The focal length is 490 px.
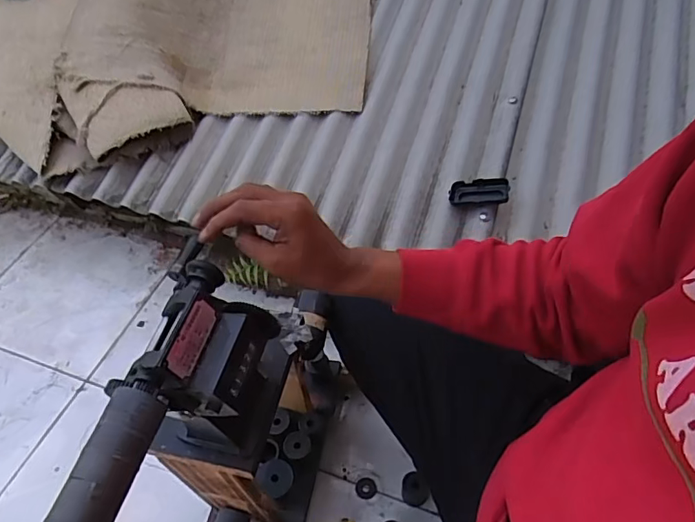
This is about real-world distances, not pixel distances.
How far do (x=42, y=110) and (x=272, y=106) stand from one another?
20.69 inches

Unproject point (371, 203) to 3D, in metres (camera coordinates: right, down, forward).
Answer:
(0.050, -0.117, 1.010)

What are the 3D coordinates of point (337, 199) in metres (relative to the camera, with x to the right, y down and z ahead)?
(-0.021, -0.126, 1.024)

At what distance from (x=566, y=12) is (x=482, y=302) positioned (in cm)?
106.6

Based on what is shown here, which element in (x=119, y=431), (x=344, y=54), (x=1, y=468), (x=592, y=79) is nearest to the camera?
(x=119, y=431)

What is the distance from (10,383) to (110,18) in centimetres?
86.0

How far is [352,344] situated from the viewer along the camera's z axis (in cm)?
69.1

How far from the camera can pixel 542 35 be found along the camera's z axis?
1.183 meters

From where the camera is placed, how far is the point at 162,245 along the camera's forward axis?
126.6 cm

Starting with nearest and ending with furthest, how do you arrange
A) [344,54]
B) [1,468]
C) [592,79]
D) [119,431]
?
1. [119,431]
2. [1,468]
3. [592,79]
4. [344,54]

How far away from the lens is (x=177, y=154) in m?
1.141

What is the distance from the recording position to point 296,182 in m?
1.125

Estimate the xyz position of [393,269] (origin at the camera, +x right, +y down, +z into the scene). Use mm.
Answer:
(47, 9, 502)

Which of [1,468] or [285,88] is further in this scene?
[285,88]

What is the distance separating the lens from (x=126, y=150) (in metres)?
1.107

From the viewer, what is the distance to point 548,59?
44.80 inches

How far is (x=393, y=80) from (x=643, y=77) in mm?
561

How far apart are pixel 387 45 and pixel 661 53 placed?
63.6 centimetres

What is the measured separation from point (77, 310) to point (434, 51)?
106.0 cm

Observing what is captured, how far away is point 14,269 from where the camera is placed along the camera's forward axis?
1.233 metres

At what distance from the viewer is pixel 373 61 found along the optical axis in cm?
122.8

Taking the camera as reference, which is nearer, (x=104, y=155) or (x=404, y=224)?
(x=404, y=224)

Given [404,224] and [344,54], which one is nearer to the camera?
[404,224]
